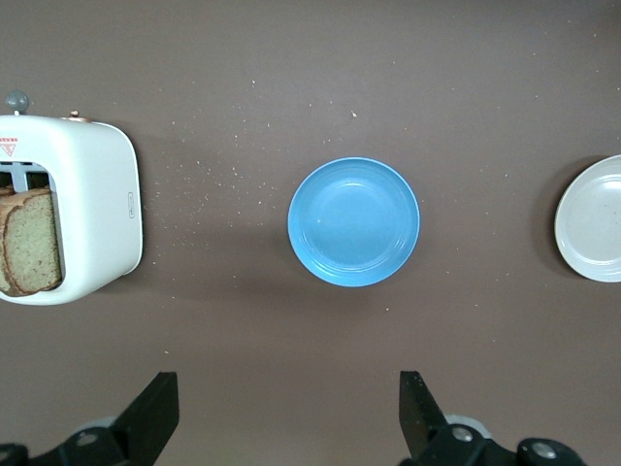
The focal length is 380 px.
> What's the camera depth reading for the toaster @ (74, 154)? (Unit: millimetres) No need to be exact. Say it as you would aloud.
Four hundred twenty-three millimetres.
> Measure the width of the blue plate @ (354, 217) from the image. (Unit: millimetres) No need to be exact. Say it as you would aloud.
One hundred ninety-seven millimetres.
> What is the distance between the camera and the slice @ (29, 247)? (Unit: millimetres) No need to be exact. Say it as you would aloud.
Three hundred ninety-five millimetres.
> Checking: how far is the blue plate @ (354, 217) from my camera right now? (Unit: millimetres) No need to be exact. Say it as you would aloud.
Five hundred eighty-two millimetres.
